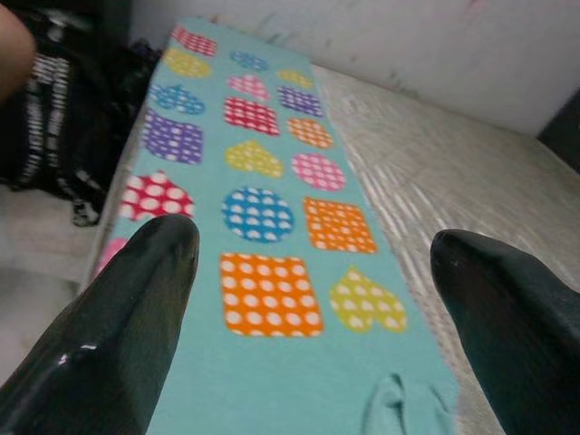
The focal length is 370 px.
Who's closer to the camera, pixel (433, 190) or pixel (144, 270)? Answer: pixel (144, 270)
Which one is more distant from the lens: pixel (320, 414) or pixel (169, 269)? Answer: pixel (320, 414)
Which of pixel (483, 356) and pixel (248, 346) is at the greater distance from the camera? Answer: pixel (248, 346)
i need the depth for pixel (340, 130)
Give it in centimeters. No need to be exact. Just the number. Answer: 102
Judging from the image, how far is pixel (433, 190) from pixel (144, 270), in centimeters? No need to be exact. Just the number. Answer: 96
